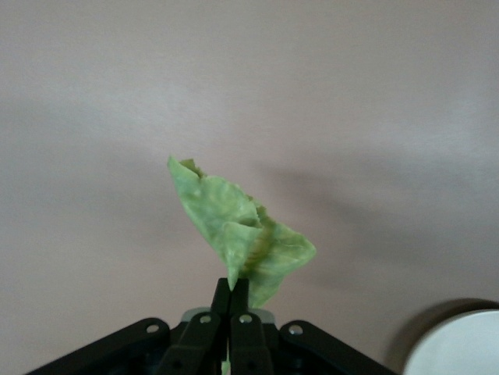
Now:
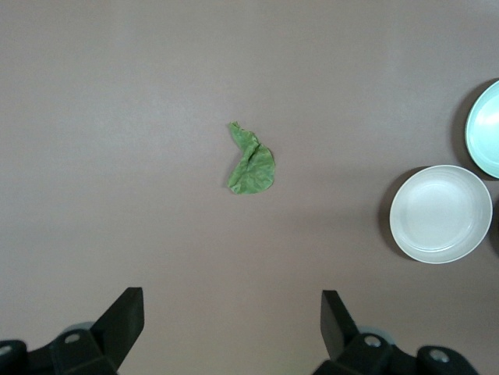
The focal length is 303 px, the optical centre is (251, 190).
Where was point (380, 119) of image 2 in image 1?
[428, 209]
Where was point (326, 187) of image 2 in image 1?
[313, 298]
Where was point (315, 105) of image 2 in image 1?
[322, 166]
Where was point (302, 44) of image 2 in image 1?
[319, 57]
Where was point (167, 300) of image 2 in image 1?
out of view
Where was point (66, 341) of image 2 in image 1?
on the gripper
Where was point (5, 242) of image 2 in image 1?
out of view
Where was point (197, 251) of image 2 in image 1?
hidden
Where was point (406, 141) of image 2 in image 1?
[462, 253]
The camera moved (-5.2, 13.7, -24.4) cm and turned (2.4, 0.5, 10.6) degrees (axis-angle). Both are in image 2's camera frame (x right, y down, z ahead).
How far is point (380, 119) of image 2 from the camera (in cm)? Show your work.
Same point in image 1: (428, 209)
Lens distortion: small
With the camera's turn undone = (428, 209) rotated by (-2.4, -0.5, -10.6) degrees = (426, 189)
Shift in y = 189 - 119 = 70 px
Pixels from centre = 189 - 190 = -1 px
Depth = (focal length · move down - pixels from centre · move ahead) / shift = (303 · 13.7 - (-1) · (-24.4)) / 70 = (4151.1 - 24.4) / 70 = 4126.7 / 70 = 59.0 cm
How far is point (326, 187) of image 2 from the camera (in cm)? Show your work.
Same point in image 1: (313, 298)
Lens distortion: small
With the camera's turn undone = (313, 298) rotated by (-2.4, -0.5, -10.6) degrees = (331, 299)
Shift in y = 299 - 187 = 112 px
Pixels from centre = 299 - 190 = 109 px
Depth = (focal length · move down - pixels from centre · move ahead) / shift = (303 · 13.7 - 109 · (-24.4)) / 112 = (4151.1 - (-2659.6)) / 112 = 6810.7 / 112 = 60.8 cm
